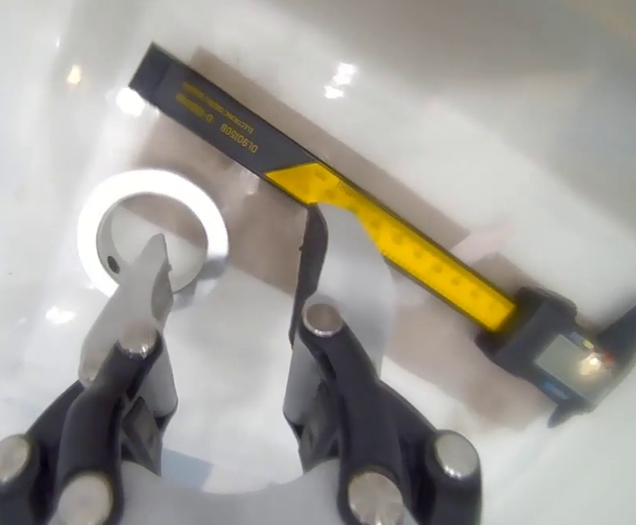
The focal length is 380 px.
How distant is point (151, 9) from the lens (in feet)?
0.34

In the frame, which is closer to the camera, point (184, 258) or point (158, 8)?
point (158, 8)

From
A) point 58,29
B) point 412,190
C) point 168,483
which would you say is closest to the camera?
point 168,483

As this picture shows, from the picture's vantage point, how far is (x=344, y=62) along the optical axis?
12.3 centimetres

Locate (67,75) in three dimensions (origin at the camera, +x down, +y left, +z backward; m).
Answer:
(-0.060, 0.080, -0.105)

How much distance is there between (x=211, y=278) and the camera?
4.86 inches

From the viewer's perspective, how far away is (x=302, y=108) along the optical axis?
0.413 ft

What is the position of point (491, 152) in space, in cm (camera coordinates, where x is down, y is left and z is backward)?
(-3.9, -6.1, -14.7)

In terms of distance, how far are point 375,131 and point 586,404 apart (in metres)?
0.15

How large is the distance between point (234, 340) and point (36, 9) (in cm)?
13.4

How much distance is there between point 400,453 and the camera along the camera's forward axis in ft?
0.25

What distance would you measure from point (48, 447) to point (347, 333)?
6.4 cm

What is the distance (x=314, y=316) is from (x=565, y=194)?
12.3 cm

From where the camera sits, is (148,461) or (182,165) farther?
(182,165)

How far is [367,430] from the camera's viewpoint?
2.79 inches

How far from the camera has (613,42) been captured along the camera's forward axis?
0.14 meters

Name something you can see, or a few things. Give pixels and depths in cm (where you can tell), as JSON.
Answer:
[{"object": "silver split ring", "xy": [151, 228]}, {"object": "black-and-yellow digital caliper", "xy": [378, 224], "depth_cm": 13.8}]

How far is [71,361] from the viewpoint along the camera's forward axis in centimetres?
14.3
